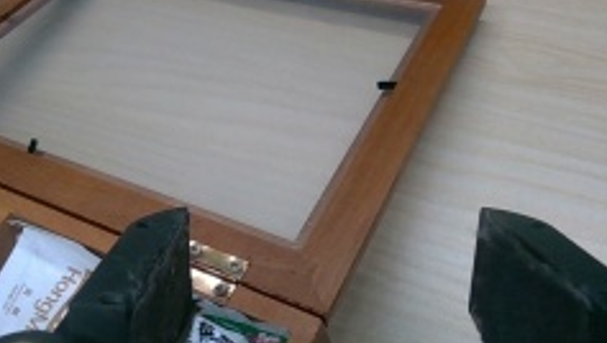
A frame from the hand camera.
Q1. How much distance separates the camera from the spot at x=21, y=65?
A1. 32.9 cm

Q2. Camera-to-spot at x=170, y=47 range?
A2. 31.7 cm

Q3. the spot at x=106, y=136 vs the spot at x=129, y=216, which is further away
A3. The spot at x=106, y=136

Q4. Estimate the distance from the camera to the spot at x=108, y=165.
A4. 27.5 cm

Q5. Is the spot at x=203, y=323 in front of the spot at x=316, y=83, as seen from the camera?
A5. Yes

